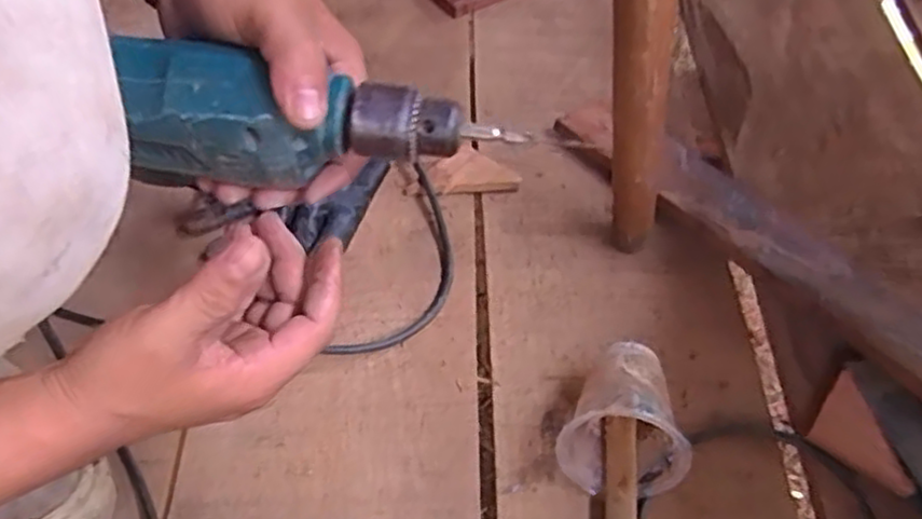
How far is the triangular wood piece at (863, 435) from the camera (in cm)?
45.8
